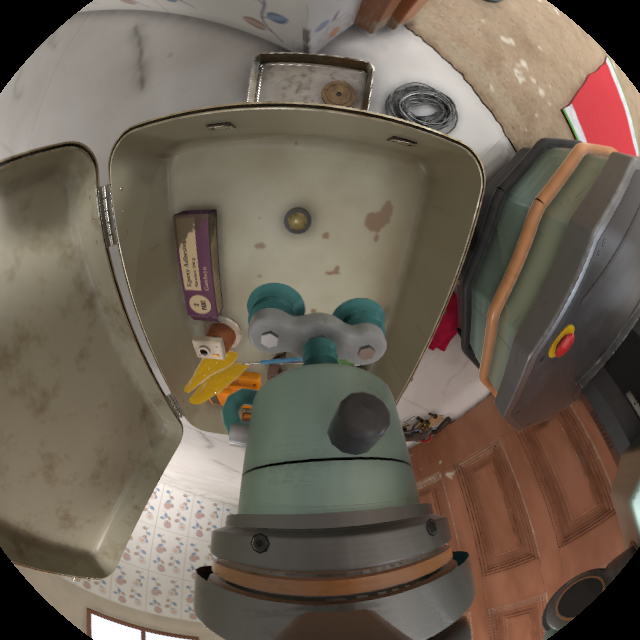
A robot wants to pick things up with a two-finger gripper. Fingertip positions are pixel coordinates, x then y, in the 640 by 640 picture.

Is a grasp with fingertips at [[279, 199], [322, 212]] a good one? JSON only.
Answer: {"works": false, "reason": "slips"}

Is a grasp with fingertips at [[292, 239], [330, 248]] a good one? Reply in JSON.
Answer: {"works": false, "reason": "misses"}

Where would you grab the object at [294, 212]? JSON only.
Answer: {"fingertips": [[278, 214], [317, 224]]}

